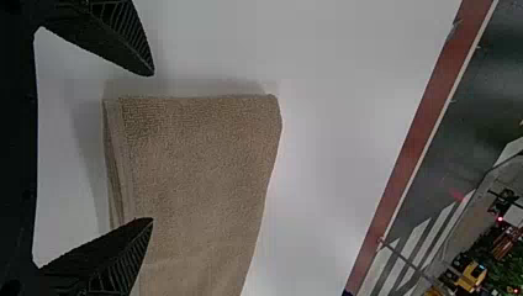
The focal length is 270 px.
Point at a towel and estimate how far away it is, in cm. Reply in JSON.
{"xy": [191, 147], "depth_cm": 24.2}
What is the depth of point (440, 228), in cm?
500.3
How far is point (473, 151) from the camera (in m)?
3.941
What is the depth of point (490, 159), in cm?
478.7
